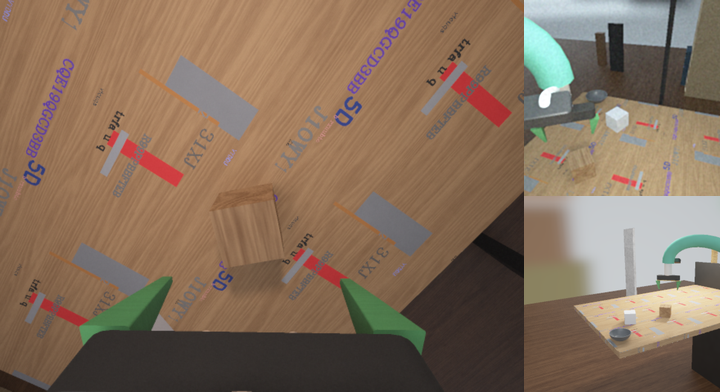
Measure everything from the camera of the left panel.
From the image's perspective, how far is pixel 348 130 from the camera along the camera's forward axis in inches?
11.27

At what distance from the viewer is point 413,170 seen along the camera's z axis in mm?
298

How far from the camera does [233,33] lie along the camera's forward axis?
0.853 feet

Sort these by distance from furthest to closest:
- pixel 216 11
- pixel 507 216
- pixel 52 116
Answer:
1. pixel 507 216
2. pixel 52 116
3. pixel 216 11

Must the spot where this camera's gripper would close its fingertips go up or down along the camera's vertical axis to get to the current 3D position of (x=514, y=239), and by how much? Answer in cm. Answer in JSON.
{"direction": "down", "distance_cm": 16.5}

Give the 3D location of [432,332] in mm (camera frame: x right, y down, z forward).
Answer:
(951, 759, 1505)

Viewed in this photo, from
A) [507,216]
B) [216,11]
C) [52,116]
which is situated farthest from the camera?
[507,216]

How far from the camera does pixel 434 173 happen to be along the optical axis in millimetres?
299

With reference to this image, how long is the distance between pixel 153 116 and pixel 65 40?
4.16 inches

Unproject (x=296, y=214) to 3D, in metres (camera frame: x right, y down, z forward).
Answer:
(0.041, 0.021, 0.315)

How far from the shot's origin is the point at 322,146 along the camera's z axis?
291mm

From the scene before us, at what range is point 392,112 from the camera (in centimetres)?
28.0

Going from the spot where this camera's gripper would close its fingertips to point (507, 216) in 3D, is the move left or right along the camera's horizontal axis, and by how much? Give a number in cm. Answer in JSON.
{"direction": "right", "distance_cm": 118.3}

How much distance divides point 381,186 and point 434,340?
1696 mm

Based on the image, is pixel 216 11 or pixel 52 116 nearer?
pixel 216 11

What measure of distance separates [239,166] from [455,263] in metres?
1.522

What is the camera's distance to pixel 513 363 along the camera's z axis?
156.5 centimetres

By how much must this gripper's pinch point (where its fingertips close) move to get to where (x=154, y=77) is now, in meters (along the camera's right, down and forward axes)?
(-0.105, -0.171, 0.110)

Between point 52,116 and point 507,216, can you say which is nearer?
point 52,116

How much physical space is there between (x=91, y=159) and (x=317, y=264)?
288mm

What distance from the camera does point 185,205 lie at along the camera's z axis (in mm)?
313

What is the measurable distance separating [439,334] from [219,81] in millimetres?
1845

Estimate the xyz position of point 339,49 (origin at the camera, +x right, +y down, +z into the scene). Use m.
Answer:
(0.075, -0.143, 0.263)

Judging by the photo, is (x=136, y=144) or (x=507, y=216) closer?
(x=136, y=144)

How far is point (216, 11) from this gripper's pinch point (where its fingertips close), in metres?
0.246

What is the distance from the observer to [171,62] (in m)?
0.268

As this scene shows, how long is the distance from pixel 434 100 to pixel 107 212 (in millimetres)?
379
